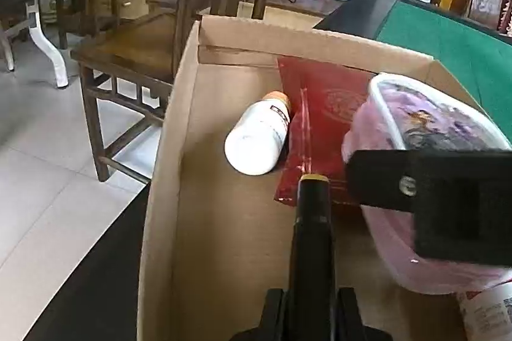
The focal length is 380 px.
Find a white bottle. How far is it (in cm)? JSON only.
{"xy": [255, 144], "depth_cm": 17.7}
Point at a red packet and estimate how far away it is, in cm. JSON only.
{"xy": [327, 94], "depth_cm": 22.1}
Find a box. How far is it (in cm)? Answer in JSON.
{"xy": [218, 232], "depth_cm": 16.8}
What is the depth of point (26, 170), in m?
1.13
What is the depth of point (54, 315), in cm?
13.1
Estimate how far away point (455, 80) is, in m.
0.28
